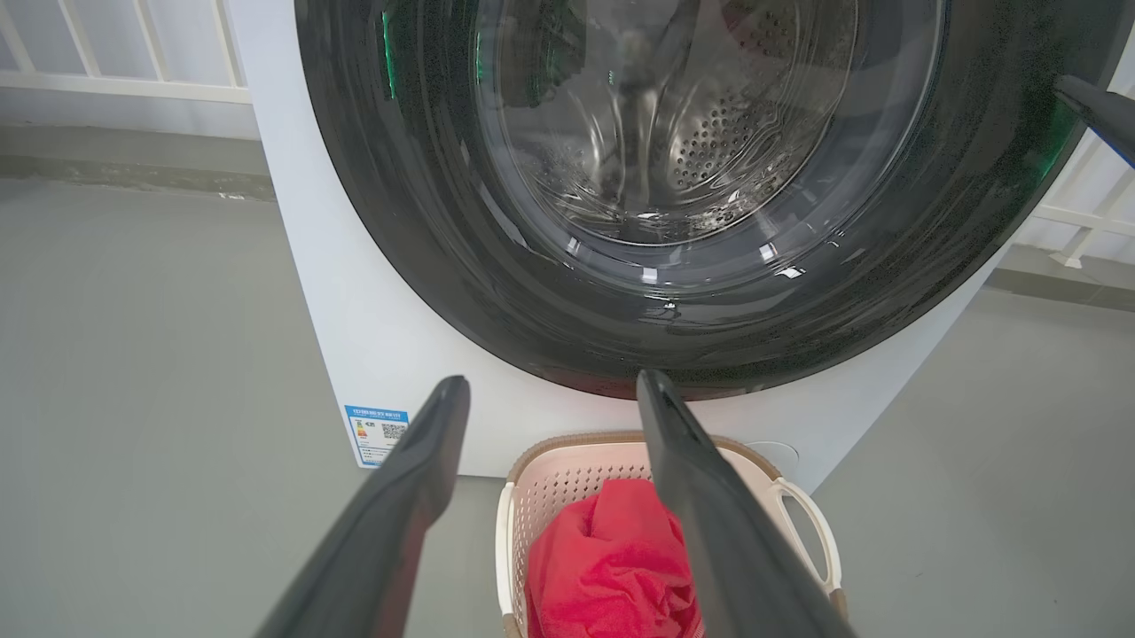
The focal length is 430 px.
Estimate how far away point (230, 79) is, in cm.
91.7
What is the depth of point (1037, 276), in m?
1.043
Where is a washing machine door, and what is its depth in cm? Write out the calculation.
Pixel: (425, 221)
Edge pixels: (351, 200), (1038, 200)
Size in the image = 1038 − 351 = 687 px
Actual size ≈ 43.8 cm
Depth = focal length × actual size / size in the image = 430 × 43.8 / 687 = 27.4 cm
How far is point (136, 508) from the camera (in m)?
0.454
